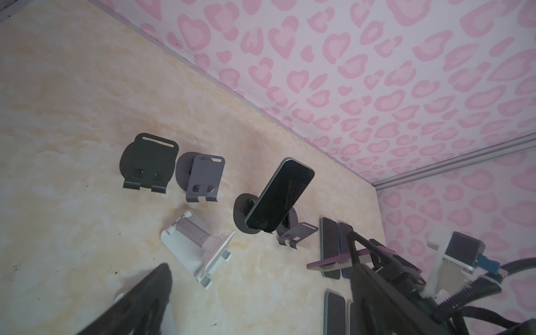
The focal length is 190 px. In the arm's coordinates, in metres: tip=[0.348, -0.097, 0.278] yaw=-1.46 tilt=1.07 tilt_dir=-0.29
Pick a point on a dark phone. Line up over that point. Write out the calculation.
Dark phone: pixel (293, 176)
Where the gripper would land: (155, 273)
Gap right in the picture ≈ 0.156 m
Gap up in the picture ≈ 0.136 m
Picture right, in the arm's axes = (cos(yaw), sin(yaw)) = (cos(-1.46), sin(-1.46)) = (0.111, -0.994)
Picture up, in the arm's axes = (-sin(yaw), cos(yaw)) = (0.994, 0.111)
Move = gap right × picture right + gap up × picture up = 0.156 × (0.111, -0.994) + 0.136 × (0.994, 0.111) = (0.152, -0.140) m
New position = tip + move = (0.348, -0.097) + (0.152, -0.140) = (0.500, -0.237) m
Distance to move = √(0.152² + (-0.140)²) = 0.207 m
Lined up already (within 0.02 m)? 0.207 ≥ 0.02, so no
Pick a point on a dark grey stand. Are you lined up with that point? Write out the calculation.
Dark grey stand: pixel (200, 168)
Where the gripper would land: (155, 273)
Gap right in the picture ≈ 0.026 m
Gap up in the picture ≈ 0.151 m
Picture right, in the arm's axes = (cos(yaw), sin(yaw)) = (cos(-1.46), sin(-1.46)) = (0.111, -0.994)
Picture up, in the arm's axes = (-sin(yaw), cos(yaw)) = (0.994, 0.111)
Move = gap right × picture right + gap up × picture up = 0.026 × (0.111, -0.994) + 0.151 × (0.994, 0.111) = (0.153, -0.009) m
New position = tip + move = (0.348, -0.097) + (0.153, -0.009) = (0.501, -0.106) m
Distance to move = √(0.153² + (-0.009)²) = 0.153 m
Lined up (within 0.02 m)? 0.153 ≥ 0.02, so no
